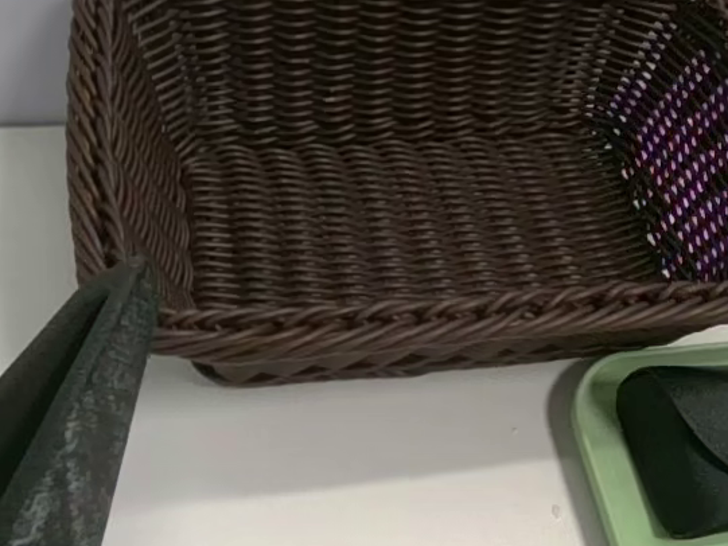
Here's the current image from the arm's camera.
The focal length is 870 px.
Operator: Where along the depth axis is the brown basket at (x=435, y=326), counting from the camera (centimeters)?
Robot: The depth is 28.9 centimeters.
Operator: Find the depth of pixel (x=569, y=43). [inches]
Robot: 17.3 inches, roughly.
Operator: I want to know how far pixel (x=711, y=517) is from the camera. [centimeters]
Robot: It's about 34.3 centimeters away.
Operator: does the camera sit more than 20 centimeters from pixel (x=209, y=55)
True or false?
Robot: true
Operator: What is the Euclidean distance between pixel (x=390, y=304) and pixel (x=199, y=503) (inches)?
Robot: It comes to 4.8 inches.
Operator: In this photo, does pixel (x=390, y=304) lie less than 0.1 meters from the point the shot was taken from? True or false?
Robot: false
